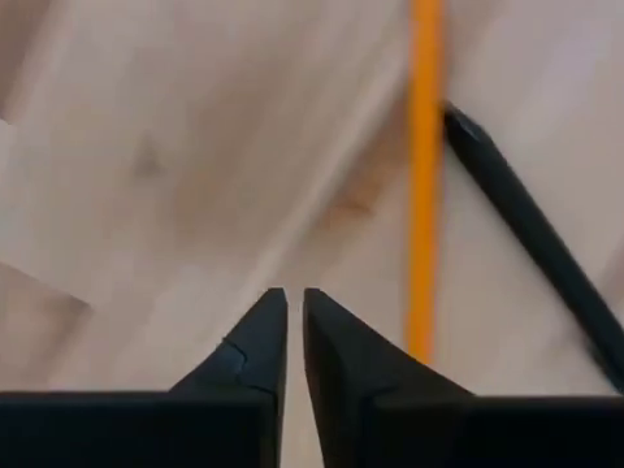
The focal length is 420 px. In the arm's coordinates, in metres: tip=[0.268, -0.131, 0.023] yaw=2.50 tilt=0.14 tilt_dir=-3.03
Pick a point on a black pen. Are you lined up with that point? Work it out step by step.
Black pen: at (619, 358)
Where the gripper would land: (283, 277)
Error right in the image ≈ 0.121 m
Error up in the image ≈ -0.033 m
Image right, in the arm's axes = (cos(yaw), sin(yaw)) = (cos(2.50), sin(2.50)) = (-0.801, 0.598)
Image up, in the arm's axes = (-sin(yaw), cos(yaw)) = (-0.598, -0.801)
Move = error right · image right + error up · image up = 0.121 · (-0.801, 0.598) + (-0.033) · (-0.598, -0.801) = (-0.077, 0.099) m
Target = tip + move = (0.268, -0.131) + (-0.077, 0.099) = (0.191, -0.032) m
Length of the move = √((-0.077)² + 0.099²) = 0.125 m
Lined up (within 0.02 m)? 0.125 ≥ 0.02, so no
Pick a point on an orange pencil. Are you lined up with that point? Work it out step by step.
Orange pencil: at (427, 109)
Where the gripper would land: (283, 277)
Error right in the image ≈ 0.040 m
Error up in the image ≈ 0.051 m
Image right, in the arm's axes = (cos(yaw), sin(yaw)) = (cos(2.50), sin(2.50)) = (-0.801, 0.598)
Image up, in the arm's axes = (-sin(yaw), cos(yaw)) = (-0.598, -0.801)
Move = error right · image right + error up · image up = 0.040 · (-0.801, 0.598) + 0.051 · (-0.598, -0.801) = (-0.063, -0.017) m
Target = tip + move = (0.268, -0.131) + (-0.063, -0.017) = (0.205, -0.148) m
Length of the move = √((-0.063)² + (-0.017)²) = 0.065 m
Lined up (within 0.02 m)? 0.065 ≥ 0.02, so no
